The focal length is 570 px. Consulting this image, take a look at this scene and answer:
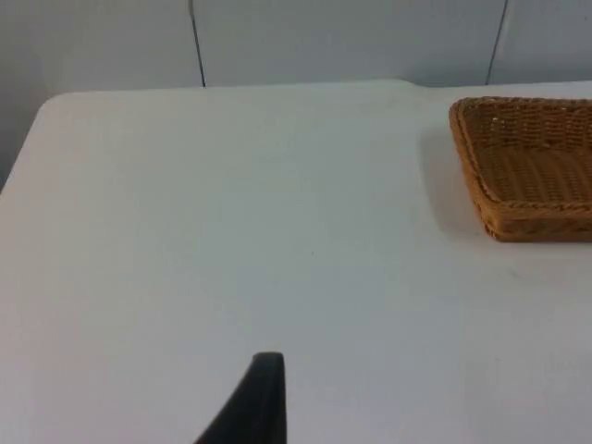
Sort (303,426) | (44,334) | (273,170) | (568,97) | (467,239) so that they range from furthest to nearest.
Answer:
(568,97), (273,170), (467,239), (44,334), (303,426)

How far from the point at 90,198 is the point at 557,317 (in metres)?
0.494

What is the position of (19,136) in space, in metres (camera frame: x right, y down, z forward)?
(-0.421, -0.144, 0.862)

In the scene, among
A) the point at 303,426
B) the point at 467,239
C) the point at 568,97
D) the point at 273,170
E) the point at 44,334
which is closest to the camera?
the point at 303,426

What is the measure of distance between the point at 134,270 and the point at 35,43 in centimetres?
40.1

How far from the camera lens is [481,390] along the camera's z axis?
1.531 feet

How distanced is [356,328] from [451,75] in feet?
1.556

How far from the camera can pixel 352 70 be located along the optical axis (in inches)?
31.92

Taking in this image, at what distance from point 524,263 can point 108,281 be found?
1.332 feet

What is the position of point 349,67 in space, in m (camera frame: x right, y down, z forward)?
(0.070, -0.233, 0.808)

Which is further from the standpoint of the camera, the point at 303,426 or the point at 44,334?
the point at 44,334

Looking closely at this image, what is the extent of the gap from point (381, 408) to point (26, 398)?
0.936ft

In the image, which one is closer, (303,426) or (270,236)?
(303,426)

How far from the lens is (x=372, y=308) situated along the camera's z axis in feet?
1.723

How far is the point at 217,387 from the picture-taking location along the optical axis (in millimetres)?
468

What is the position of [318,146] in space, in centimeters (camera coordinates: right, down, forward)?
(2.4, -10.7, 70.5)

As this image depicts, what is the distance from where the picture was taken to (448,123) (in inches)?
29.00

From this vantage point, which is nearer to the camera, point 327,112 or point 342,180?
point 342,180

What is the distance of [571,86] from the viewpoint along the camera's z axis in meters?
0.801

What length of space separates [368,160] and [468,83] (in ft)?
0.848

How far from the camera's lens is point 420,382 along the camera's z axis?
0.472 metres

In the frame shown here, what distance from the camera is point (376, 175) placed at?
0.663m

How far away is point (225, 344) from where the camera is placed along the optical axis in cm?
49.7
